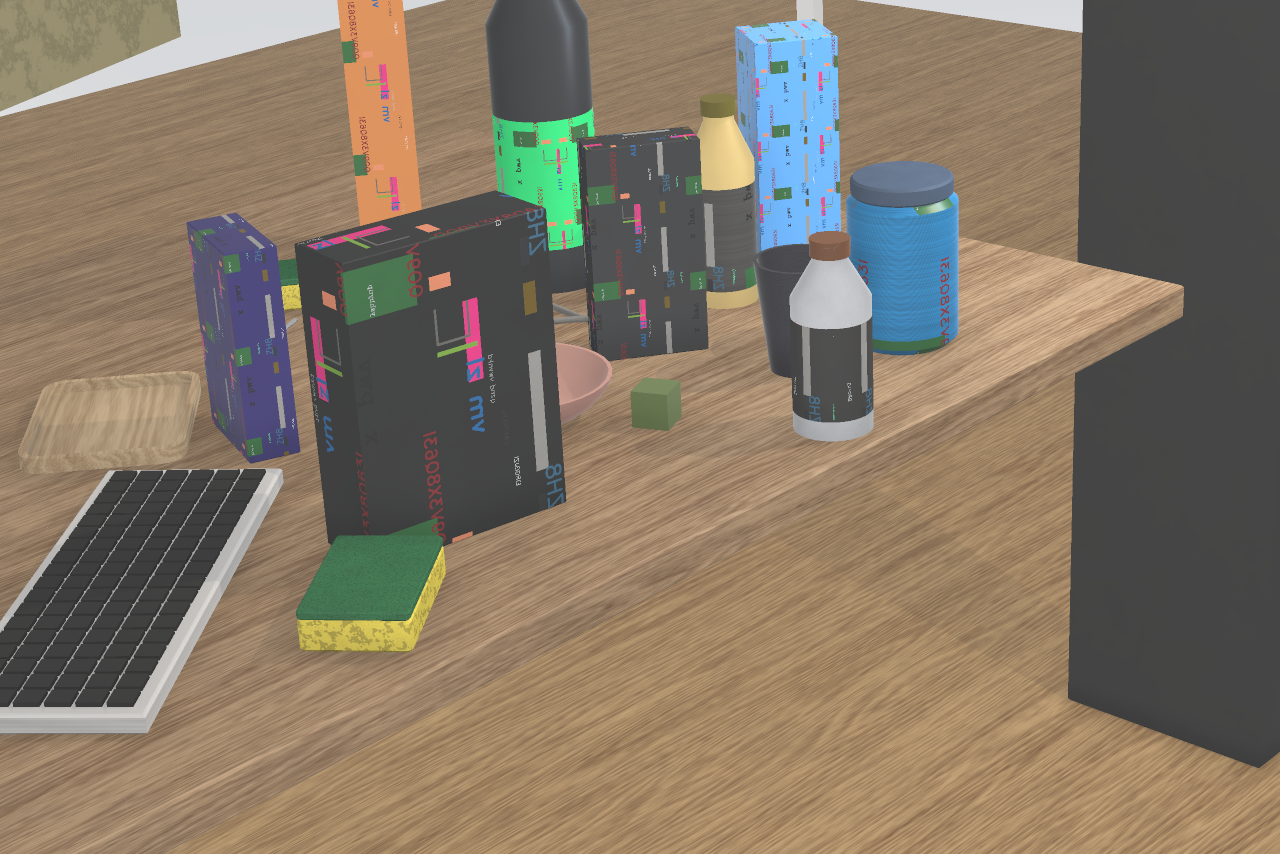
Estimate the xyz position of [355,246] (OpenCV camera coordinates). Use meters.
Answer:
(-0.183, -0.116, 1.514)

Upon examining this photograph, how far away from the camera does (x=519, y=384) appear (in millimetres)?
1599

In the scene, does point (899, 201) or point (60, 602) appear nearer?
point (60, 602)

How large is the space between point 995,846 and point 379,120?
1386 millimetres

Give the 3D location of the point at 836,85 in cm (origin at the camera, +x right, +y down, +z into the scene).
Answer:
(16.7, -28.9, 199.4)

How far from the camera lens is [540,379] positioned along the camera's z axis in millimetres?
1609

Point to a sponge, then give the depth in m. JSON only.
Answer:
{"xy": [371, 594], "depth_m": 1.473}

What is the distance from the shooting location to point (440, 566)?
5.046 feet

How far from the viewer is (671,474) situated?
1.690m

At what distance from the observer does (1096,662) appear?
318.0 centimetres

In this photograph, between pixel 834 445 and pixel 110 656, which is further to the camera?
pixel 834 445

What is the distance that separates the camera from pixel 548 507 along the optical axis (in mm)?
1645

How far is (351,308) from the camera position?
1497 mm

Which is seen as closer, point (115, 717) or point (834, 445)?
point (115, 717)

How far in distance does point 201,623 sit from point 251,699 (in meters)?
0.099

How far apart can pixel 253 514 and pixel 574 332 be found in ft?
1.398

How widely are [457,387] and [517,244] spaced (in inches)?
4.06

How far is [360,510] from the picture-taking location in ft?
5.111
